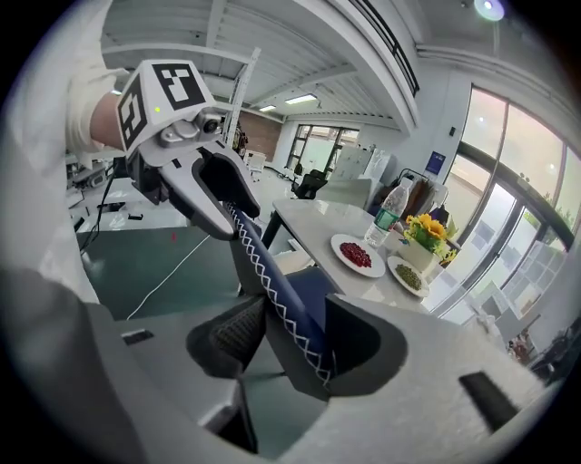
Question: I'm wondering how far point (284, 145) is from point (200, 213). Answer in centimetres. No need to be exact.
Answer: ~681cm.

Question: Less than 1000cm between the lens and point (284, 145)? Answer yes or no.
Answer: Yes.

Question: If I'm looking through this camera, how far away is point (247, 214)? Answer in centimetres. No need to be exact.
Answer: ~18cm.

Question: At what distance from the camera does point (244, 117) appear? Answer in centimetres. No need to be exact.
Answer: ~460cm.

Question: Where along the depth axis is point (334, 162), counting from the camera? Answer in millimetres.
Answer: ~4252mm.

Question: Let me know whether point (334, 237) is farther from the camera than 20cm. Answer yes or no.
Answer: Yes.

